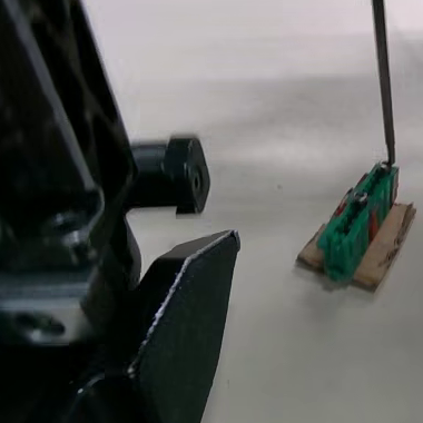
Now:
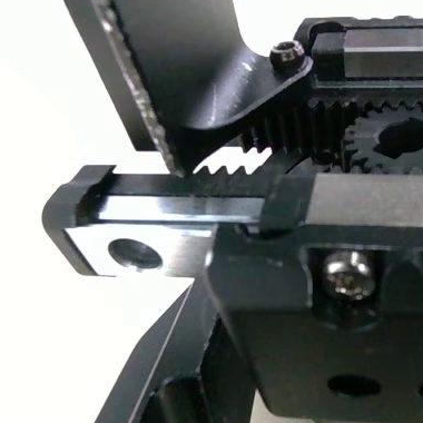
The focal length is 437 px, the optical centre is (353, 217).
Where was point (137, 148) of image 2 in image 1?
out of view
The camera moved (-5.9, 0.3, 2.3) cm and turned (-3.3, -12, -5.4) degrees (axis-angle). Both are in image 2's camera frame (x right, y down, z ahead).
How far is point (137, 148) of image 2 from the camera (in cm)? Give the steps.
Match in image 1: out of view, so can't triangulate
Depth ≈ 5.5 cm
